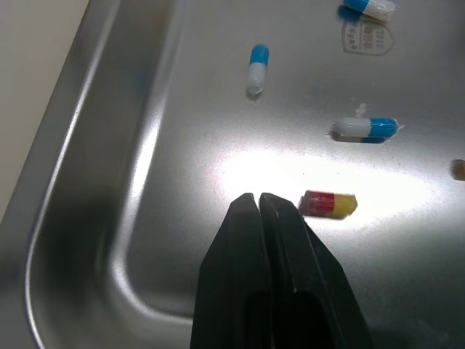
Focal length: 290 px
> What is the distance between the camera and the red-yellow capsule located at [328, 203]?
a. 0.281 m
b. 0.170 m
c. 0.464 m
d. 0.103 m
d
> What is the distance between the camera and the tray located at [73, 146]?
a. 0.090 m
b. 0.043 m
a
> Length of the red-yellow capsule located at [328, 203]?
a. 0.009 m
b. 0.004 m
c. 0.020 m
c
